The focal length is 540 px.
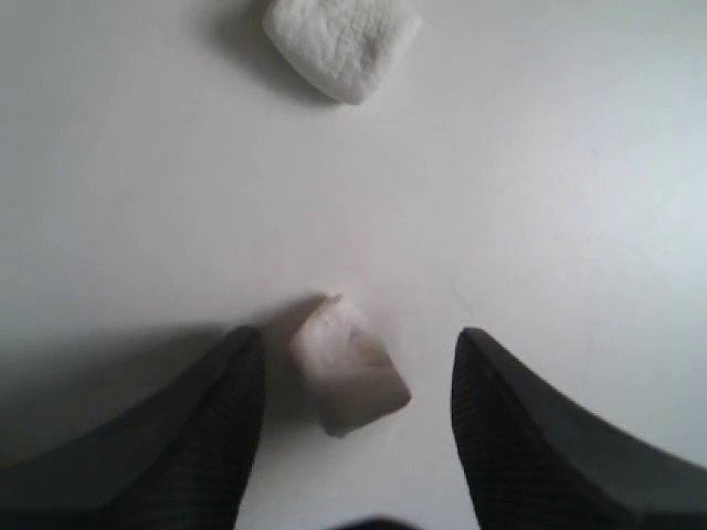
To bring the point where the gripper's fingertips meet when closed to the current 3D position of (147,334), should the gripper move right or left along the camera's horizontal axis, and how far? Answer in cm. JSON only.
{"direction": "left", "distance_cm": 4.7}

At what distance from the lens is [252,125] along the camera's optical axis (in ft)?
0.411

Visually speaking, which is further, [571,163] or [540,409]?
[571,163]

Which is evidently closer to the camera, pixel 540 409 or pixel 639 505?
pixel 639 505

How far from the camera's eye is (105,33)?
0.117 m

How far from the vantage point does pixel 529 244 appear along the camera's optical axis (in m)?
0.145

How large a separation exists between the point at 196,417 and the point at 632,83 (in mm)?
141

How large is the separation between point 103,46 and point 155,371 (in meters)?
0.071

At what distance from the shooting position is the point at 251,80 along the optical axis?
0.125 metres

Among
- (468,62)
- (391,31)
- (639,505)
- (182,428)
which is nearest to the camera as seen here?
(639,505)

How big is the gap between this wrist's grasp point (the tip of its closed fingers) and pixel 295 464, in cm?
2.7

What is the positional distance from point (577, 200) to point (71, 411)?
133 mm

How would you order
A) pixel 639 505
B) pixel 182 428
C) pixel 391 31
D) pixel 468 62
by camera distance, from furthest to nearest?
1. pixel 468 62
2. pixel 391 31
3. pixel 182 428
4. pixel 639 505

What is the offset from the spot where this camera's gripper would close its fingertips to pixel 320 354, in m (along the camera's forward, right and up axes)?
(0.000, -0.008, 0.009)

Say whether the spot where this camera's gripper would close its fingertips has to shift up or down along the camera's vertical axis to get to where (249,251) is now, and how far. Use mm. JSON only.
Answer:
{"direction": "up", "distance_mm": 32}

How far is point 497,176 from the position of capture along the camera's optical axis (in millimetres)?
142

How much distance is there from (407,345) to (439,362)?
1.0 cm

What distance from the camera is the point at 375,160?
5.24 inches

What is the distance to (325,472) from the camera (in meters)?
0.133

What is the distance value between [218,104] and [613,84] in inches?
4.16

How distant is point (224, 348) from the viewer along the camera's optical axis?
10.3 centimetres

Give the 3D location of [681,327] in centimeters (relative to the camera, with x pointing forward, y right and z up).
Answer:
(15.8, 9.4, -2.5)

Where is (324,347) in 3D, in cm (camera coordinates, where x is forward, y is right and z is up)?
(12.1, -0.6, -2.3)

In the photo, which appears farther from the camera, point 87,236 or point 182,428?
point 87,236

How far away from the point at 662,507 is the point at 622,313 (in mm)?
109

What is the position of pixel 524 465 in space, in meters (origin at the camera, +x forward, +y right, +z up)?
(0.079, 0.025, -0.032)

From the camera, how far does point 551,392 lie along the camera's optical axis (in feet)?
0.290
